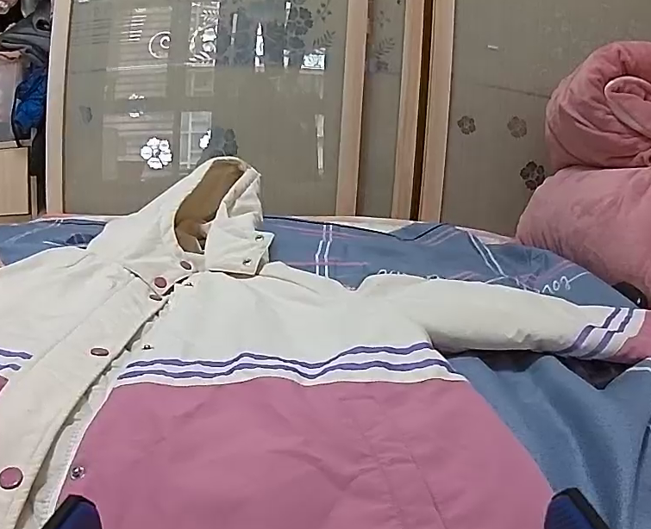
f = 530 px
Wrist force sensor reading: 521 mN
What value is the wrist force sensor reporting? 521 mN.
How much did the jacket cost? The photo can't show what the jacket cost.
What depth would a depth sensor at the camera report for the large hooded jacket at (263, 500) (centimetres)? 23.4 cm.
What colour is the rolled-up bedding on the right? Pink.
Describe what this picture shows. A white and pink hooded jacket with purple stripes is spread out on a bed with blue bedding, with pink rolled bedding to the right and sliding doors with flower patterns behind.
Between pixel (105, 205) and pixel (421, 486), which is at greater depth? Pixel (105, 205) is further away.
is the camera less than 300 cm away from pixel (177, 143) yes
